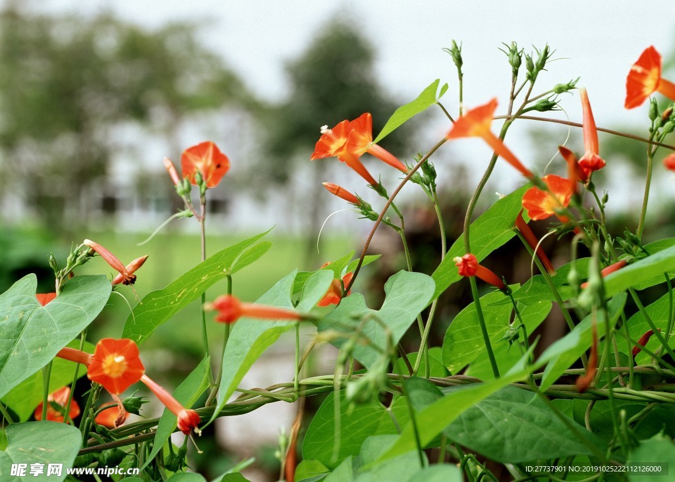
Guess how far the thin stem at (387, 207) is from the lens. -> 40.7 cm from the camera.
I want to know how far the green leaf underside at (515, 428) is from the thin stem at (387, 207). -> Roughly 11.4 cm in a straight line.
